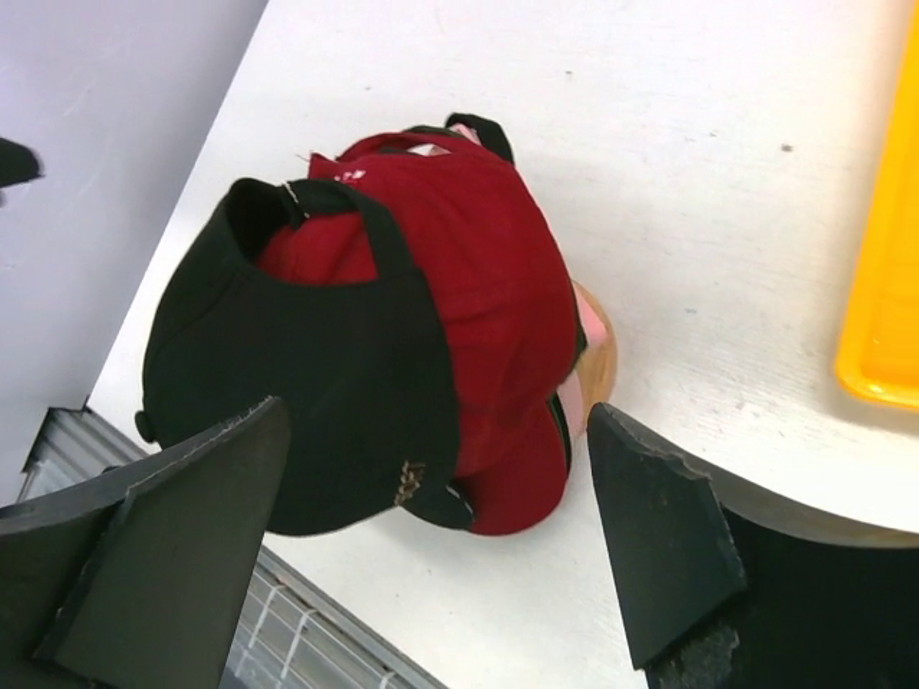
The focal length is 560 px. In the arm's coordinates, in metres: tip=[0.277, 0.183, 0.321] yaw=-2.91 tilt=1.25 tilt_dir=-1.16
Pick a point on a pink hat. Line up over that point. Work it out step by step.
Pink hat: pixel (572, 398)
Spot straight below the gripper: (647, 494)
Gap right in the image ≈ -0.031 m
Gap up in the image ≈ 0.059 m
Image right, in the arm's axes = (cos(yaw), sin(yaw)) = (cos(-2.91), sin(-2.91)) = (-0.973, -0.230)
Image up, in the arm's axes = (-sin(yaw), cos(yaw)) = (0.230, -0.973)
Move = gap right × image right + gap up × image up = -0.031 × (-0.973, -0.230) + 0.059 × (0.230, -0.973) = (0.044, -0.050) m
Target = tip + move = (0.277, 0.183) + (0.044, -0.050) = (0.321, 0.133) m
Length of the move = √(0.044² + (-0.050)²) = 0.067 m
Lined up already (within 0.02 m)? 0.067 ≥ 0.02, so no
